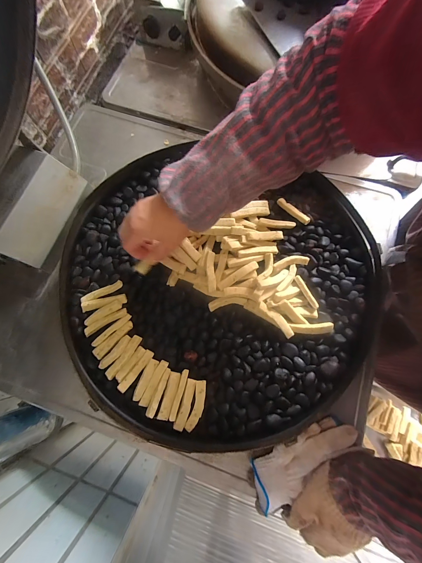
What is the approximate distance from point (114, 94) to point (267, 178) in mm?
550

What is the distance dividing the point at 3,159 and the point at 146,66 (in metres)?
0.441

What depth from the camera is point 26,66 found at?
1.307ft

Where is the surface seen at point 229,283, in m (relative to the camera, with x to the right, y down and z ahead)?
(0.032, 0.003, 0.422)

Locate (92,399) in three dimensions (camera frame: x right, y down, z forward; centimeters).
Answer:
(-17.7, 17.7, 36.7)

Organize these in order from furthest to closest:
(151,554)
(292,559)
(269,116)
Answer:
1. (292,559)
2. (151,554)
3. (269,116)

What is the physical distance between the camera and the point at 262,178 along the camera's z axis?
300 mm

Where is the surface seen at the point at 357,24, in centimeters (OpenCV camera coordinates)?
(11.9, -20.9, 20.1)

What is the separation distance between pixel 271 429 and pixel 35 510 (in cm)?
42.1

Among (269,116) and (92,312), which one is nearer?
(269,116)

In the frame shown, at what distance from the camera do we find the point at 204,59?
0.516m

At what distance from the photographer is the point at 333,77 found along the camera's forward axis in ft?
0.751

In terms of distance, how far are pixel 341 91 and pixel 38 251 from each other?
20.16 inches

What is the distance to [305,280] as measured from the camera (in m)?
0.436

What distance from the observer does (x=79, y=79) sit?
0.608 metres

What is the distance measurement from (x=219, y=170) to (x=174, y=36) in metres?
0.598

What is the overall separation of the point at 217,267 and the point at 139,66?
1.963 feet

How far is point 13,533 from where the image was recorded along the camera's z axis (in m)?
0.369

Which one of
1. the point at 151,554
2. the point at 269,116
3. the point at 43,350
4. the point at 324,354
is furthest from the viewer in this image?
the point at 151,554

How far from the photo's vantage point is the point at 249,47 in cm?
47.2

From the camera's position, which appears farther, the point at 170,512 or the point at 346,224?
the point at 170,512

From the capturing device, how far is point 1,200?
1.452 feet

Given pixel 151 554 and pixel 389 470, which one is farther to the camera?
pixel 151 554
